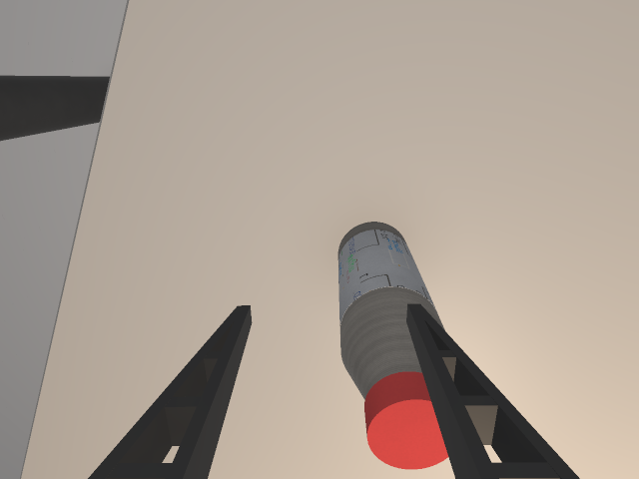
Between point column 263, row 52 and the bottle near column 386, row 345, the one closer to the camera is the bottle near column 386, row 345.
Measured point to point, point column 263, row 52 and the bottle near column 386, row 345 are 170 millimetres apart.
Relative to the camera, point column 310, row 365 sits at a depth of 302 millimetres.
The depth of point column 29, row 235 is 1114 millimetres.
